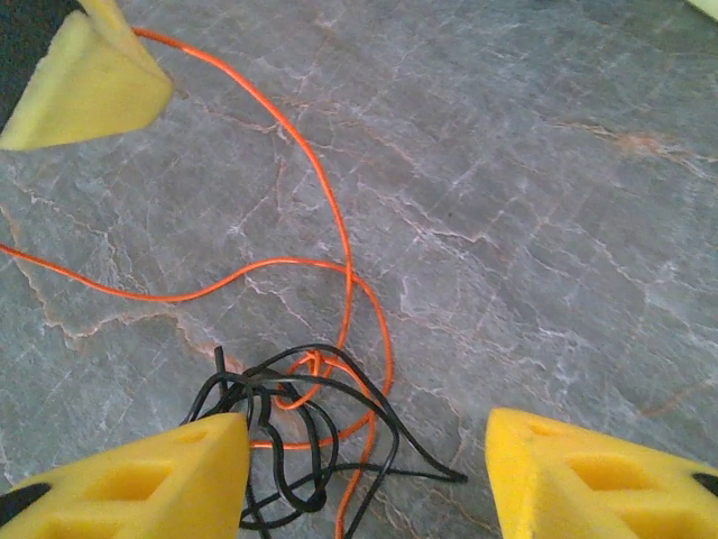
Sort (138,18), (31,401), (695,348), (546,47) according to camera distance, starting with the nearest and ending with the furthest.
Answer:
1. (695,348)
2. (31,401)
3. (546,47)
4. (138,18)

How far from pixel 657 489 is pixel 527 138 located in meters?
0.145

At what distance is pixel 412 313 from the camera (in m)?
0.157

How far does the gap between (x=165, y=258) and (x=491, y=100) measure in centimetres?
15.4

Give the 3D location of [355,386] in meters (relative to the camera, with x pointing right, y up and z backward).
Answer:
(-0.003, -0.041, -0.151)

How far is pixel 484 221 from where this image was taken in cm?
16.7

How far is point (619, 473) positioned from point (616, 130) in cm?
14.6

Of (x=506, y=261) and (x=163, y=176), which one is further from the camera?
(x=163, y=176)

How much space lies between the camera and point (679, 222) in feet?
0.507

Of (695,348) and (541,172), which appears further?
(541,172)

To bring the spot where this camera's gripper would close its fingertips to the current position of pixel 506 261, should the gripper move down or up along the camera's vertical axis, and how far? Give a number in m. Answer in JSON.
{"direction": "up", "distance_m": 0.037}

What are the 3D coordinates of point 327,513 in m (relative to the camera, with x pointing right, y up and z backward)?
(-0.011, -0.078, -0.137)

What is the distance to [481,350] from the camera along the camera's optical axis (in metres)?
0.149

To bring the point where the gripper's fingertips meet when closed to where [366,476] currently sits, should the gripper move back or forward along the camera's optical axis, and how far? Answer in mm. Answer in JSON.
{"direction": "forward", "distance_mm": 46}

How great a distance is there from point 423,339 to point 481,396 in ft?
0.088

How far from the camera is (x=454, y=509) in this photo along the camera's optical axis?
5.20 inches

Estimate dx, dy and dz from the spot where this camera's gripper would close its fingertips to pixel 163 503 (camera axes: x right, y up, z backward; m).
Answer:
(-0.028, 0.003, 0.034)

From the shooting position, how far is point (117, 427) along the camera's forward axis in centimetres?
15.8

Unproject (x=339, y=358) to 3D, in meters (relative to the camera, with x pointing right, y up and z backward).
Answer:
(-0.008, -0.032, -0.153)

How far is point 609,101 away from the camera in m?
0.178

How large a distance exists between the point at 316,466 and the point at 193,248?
10.1 centimetres

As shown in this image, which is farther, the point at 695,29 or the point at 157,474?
the point at 695,29

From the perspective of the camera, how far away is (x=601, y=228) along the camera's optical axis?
0.158 m

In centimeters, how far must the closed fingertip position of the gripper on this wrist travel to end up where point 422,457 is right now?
5.6

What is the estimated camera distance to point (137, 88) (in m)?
0.103

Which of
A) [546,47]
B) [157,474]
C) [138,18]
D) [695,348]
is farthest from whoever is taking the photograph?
[138,18]

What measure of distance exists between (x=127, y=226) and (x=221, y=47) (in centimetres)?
10.7
